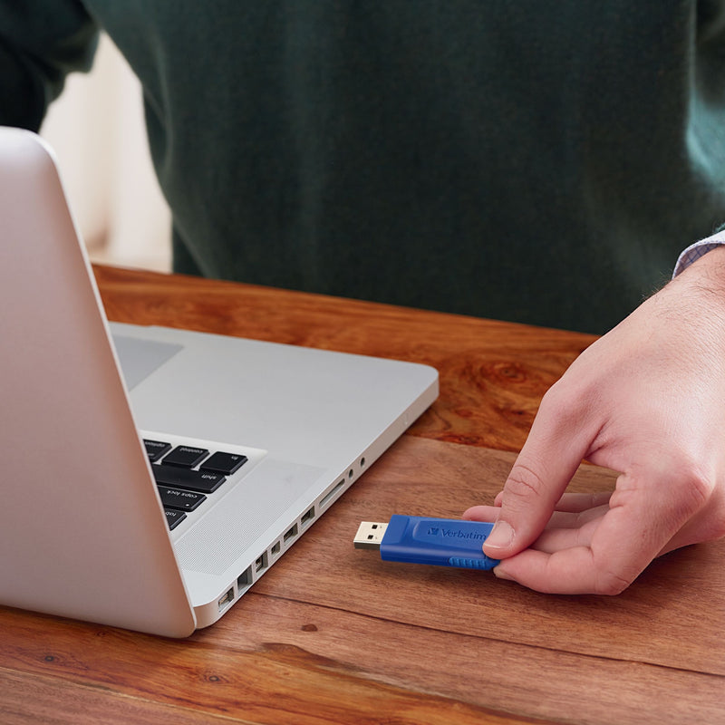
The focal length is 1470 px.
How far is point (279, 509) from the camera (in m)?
0.622
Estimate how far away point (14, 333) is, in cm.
49.6
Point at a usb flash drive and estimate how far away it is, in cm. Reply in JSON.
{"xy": [429, 541], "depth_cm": 59.9}
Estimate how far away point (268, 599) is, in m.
0.595
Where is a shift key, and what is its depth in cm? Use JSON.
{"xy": [188, 478], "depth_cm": 63.8}
